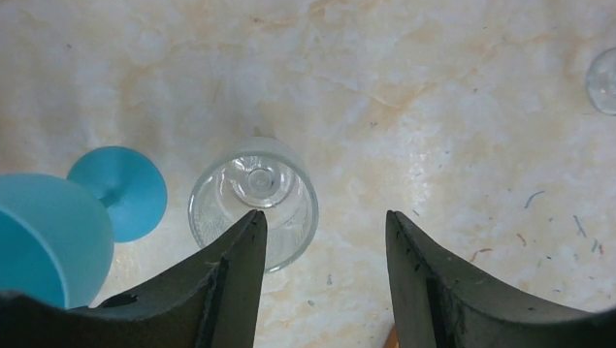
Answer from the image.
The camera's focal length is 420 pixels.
- Tell me how far it is between the spot at pixel (x=552, y=82) and the spot at pixel (x=363, y=277). [centimetres] Round it. Number only.
= 23
- Distance from the spot at pixel (x=468, y=300) to the spot at pixel (x=156, y=237) in centimetres? Round it. Number only.
= 30
- Tell me the distance from the camera to the spot at pixel (x=462, y=83). [centimetres] Round it. Number only.
= 33
- farther from camera: the spot at pixel (x=468, y=300) or the spot at pixel (x=363, y=277)?
= spot at pixel (x=363, y=277)
- I'm wondering how far the spot at pixel (x=54, y=110) is from the spot at pixel (x=462, y=83). [centimetres] Round it. Number only.
= 31
- Find the distance between the spot at pixel (x=552, y=82) and the camera. [centimetres] Round it. Number only.
= 33
- Could you figure out which of the spot at pixel (x=54, y=110) and the spot at pixel (x=511, y=283) is farther away?
= spot at pixel (x=511, y=283)
